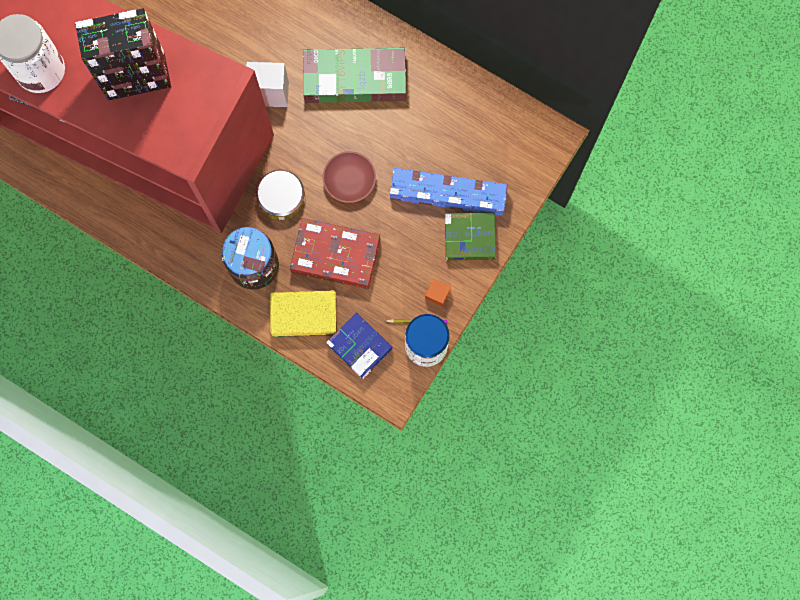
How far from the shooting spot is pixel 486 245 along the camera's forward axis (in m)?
2.313

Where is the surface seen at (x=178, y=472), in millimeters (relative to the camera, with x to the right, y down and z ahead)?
(-498, 388, 2963)

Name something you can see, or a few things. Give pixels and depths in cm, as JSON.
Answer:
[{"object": "box", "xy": [272, 82], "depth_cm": 229.9}]

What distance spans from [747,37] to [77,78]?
69.08 inches

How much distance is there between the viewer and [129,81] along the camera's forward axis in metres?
2.002

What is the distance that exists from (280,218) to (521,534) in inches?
40.08

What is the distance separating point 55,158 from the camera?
2.372 m

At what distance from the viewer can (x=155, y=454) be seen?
2971 millimetres

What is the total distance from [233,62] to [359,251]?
0.417m

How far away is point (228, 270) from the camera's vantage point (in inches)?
87.89

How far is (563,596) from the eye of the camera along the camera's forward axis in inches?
114.50

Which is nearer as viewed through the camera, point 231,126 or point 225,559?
point 225,559

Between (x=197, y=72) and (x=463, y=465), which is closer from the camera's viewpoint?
(x=197, y=72)

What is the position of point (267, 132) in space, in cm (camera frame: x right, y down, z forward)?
(-23.4, -29.5, 232.5)

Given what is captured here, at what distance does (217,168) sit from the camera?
2123 millimetres

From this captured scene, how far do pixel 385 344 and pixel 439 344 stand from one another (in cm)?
12.2

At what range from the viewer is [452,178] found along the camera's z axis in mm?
2322

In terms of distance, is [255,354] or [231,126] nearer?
[231,126]
